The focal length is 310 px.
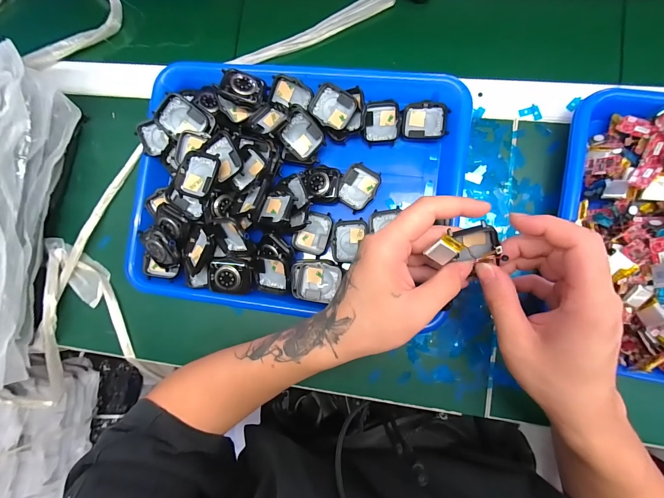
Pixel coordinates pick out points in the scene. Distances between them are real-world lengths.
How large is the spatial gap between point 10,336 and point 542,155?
0.577 meters

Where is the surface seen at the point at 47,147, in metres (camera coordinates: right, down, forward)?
(-0.312, -0.111, 0.338)

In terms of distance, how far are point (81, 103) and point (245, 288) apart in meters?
0.291

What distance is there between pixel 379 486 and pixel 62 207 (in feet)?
1.484

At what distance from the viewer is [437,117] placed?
1.032 feet

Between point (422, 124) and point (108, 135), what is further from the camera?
point (108, 135)

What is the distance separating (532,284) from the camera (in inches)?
9.67

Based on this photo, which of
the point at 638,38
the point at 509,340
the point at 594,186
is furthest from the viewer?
the point at 638,38

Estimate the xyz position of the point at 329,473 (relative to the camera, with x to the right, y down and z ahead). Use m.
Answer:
(-0.002, 0.198, 0.271)

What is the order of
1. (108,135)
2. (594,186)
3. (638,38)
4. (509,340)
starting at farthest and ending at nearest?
(638,38) → (108,135) → (594,186) → (509,340)

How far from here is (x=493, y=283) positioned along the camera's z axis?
223 mm

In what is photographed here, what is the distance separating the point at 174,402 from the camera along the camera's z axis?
0.900 feet

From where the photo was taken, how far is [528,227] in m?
0.202

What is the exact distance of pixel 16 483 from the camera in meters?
0.694

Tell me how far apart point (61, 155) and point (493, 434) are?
64.3 centimetres

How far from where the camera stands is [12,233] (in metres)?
0.317

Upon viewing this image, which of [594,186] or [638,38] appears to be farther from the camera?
[638,38]

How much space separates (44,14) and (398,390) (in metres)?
0.645

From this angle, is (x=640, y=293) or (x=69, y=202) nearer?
(x=640, y=293)

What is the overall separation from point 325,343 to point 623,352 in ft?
0.863

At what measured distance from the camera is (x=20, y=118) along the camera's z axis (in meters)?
0.307

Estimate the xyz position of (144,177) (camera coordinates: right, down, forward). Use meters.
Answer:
(-0.200, -0.076, 0.329)

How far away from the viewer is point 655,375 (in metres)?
0.252
